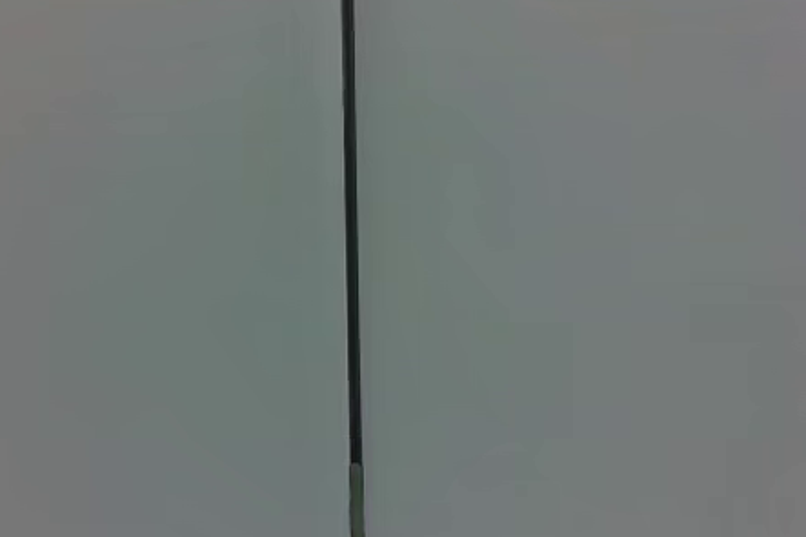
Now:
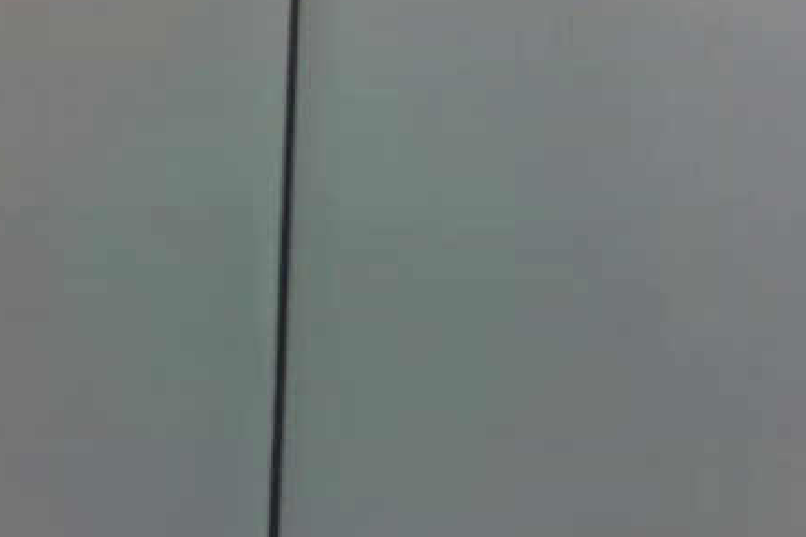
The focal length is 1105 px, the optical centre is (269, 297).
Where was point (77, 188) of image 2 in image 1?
out of view
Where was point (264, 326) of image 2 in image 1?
[325, 89]
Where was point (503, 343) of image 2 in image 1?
[604, 80]
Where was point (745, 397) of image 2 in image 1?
out of view
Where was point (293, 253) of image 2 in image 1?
[352, 2]
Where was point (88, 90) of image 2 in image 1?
out of view
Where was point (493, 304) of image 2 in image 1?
[591, 36]
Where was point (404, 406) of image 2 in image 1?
[491, 164]
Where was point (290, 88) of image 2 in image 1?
out of view
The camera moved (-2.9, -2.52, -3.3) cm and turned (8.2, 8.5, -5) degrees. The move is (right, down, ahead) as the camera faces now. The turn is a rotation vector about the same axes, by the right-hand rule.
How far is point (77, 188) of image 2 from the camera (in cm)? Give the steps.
In image 1: out of view, so can't triangulate
Estimated depth ≈ 37.5 cm
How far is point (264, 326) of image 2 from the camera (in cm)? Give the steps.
In image 1: (325, 89)
Lens distortion: small
Without the rotation = (325, 89) rotated by (-8.2, -8.5, 5) degrees = (172, 248)
Parallax in x = 172 - 264 = -92 px
Pixels from centre = 172 - 269 = -97 px
Depth = (focal length * move right - pixels from centre * move ahead) / parallax = (1105 * (-2.9) - (-97) * (-3.3)) / (-92) = (-3204.5 - 320.1) / (-92) = -3524.6 / (-92) = 38.3 cm
